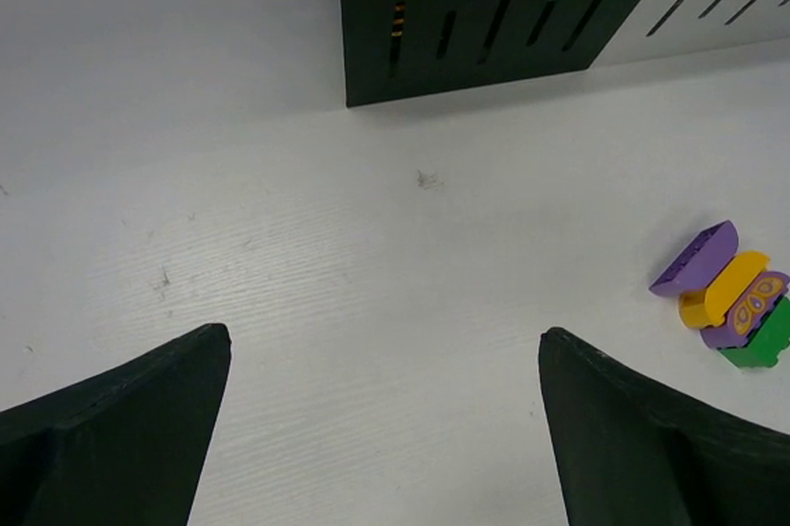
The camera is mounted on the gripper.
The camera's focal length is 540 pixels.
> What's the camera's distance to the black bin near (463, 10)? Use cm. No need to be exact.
31 centimeters
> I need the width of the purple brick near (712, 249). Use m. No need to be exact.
0.03 meters
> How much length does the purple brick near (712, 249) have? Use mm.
64 millimeters
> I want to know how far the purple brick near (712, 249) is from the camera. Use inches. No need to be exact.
14 inches
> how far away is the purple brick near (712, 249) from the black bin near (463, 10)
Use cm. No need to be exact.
23 centimeters
